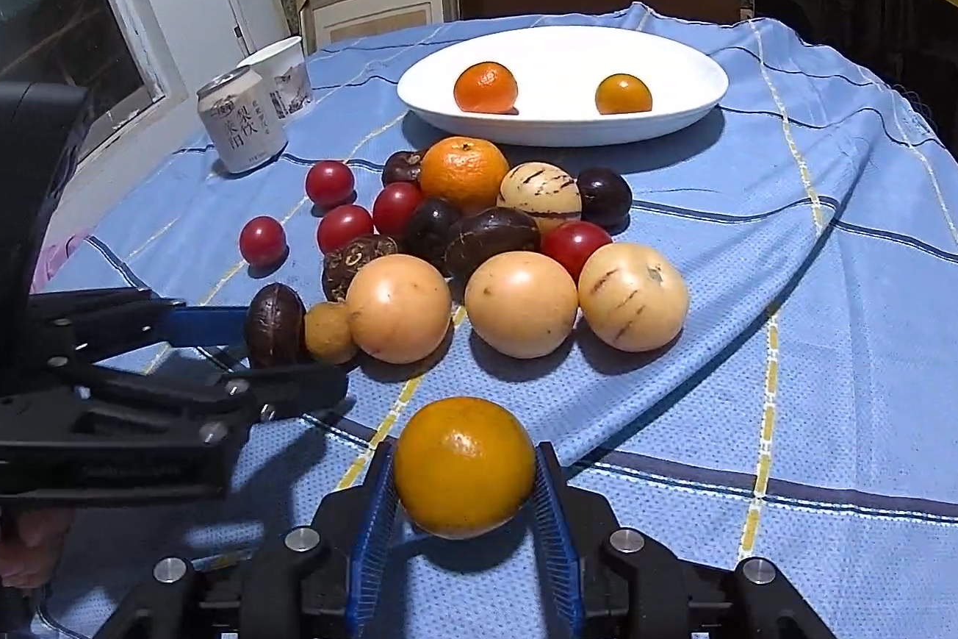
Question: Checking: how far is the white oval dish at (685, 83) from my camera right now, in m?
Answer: 0.291 m

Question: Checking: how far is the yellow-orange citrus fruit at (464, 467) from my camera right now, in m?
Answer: 0.100 m

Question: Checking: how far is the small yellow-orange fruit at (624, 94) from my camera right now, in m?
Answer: 0.237 m

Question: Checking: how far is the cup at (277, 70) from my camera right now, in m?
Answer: 0.363 m

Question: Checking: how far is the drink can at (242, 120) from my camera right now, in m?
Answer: 0.314 m

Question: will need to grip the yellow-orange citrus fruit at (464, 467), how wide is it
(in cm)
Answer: 3.5 cm

